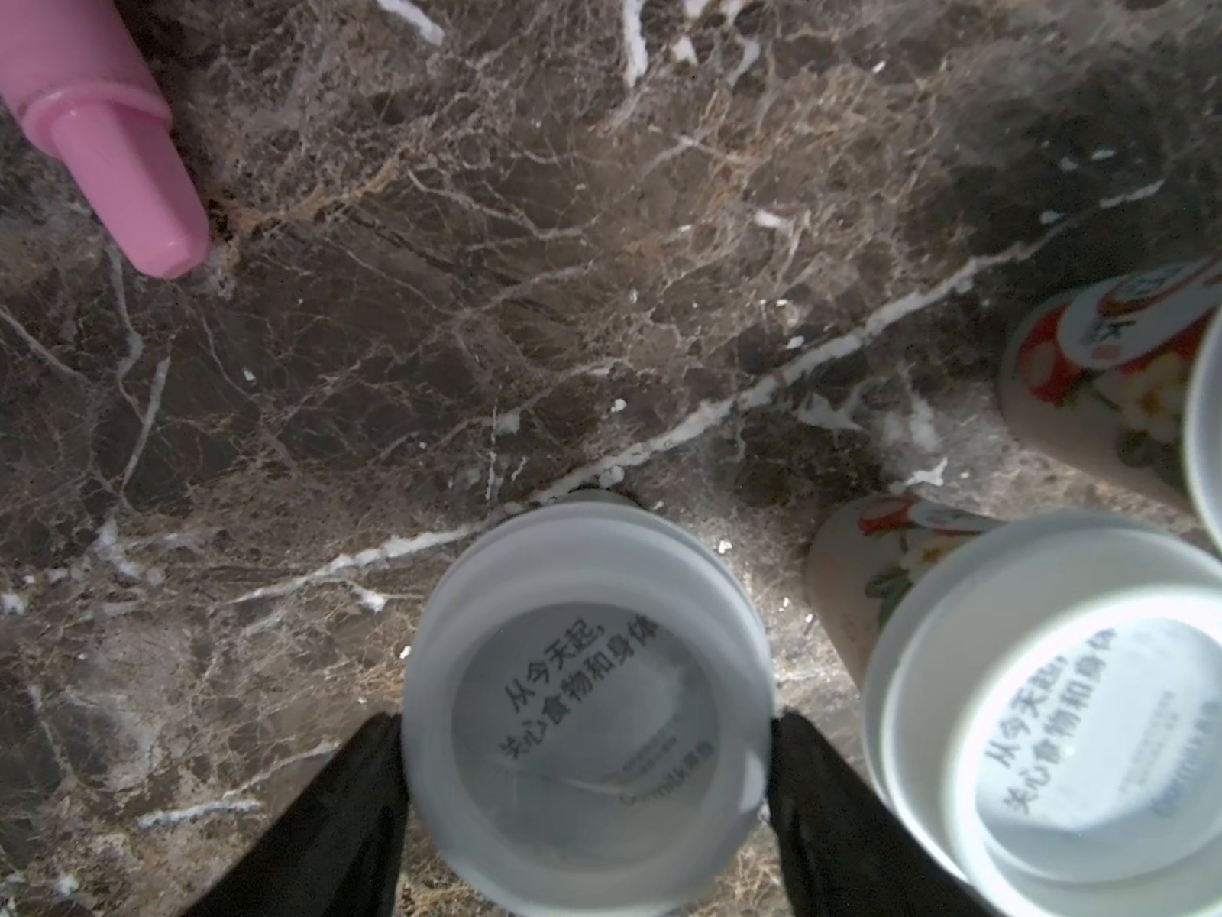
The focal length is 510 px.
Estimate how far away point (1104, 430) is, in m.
0.12
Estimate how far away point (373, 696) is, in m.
0.17
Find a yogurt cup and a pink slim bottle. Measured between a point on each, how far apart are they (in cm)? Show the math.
Yogurt cup: pixel (1098, 708), depth ≈ 9.3 cm
Pink slim bottle: pixel (59, 55), depth ≈ 12.1 cm
Difference across the image ≈ 25.4 cm
Depth difference = 12.1 - 9.3 = 2.8 cm
Straight-line distance = √(difference across the image² + depth difference²) = √(25.4² + 2.8²) = 25.6 cm
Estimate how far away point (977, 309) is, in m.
0.15
